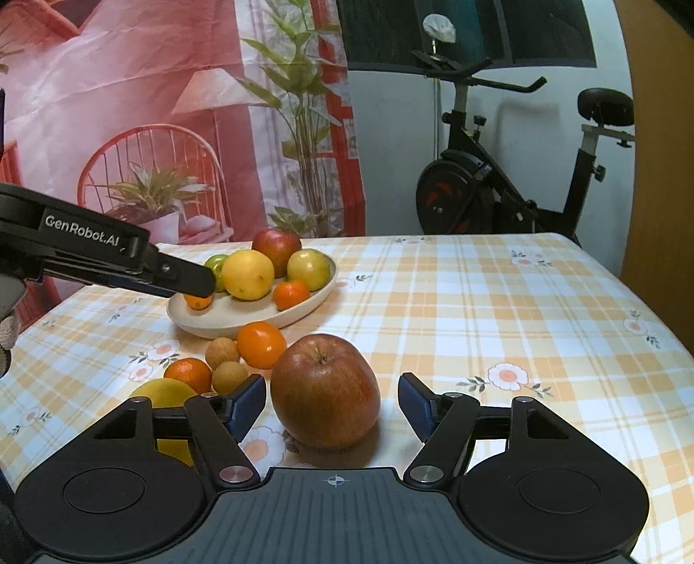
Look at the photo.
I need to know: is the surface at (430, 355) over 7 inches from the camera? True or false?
True

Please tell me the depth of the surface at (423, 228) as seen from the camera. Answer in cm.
153.1 centimeters or so.

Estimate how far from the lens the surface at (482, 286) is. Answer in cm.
Depth: 32.2 centimeters.

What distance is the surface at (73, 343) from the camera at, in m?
It's about 0.329 meters away.

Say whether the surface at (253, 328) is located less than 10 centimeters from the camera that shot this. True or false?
False

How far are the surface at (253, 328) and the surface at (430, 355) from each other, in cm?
roughly 14.0 centimeters

